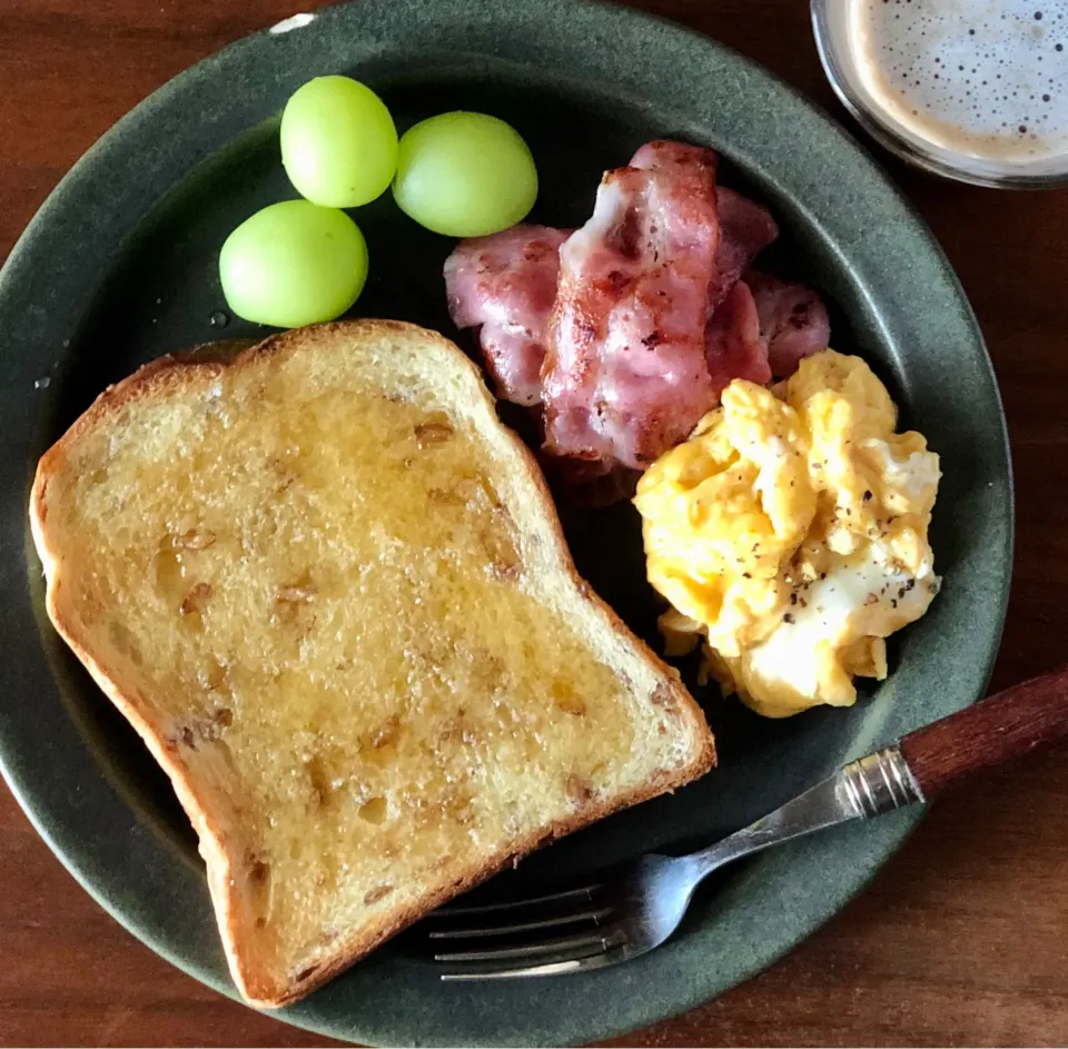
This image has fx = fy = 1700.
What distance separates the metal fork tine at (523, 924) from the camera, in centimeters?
Estimated at 34.0 centimeters.

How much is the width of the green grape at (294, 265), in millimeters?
Probably around 24 millimeters.

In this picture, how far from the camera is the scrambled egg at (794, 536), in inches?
That's 12.6 inches.

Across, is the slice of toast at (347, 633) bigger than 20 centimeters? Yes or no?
No.

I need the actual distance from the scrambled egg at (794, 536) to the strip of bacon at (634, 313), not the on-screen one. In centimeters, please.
Looks like 5.4 centimeters.

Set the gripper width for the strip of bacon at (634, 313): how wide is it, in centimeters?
2.9 centimeters, roughly.

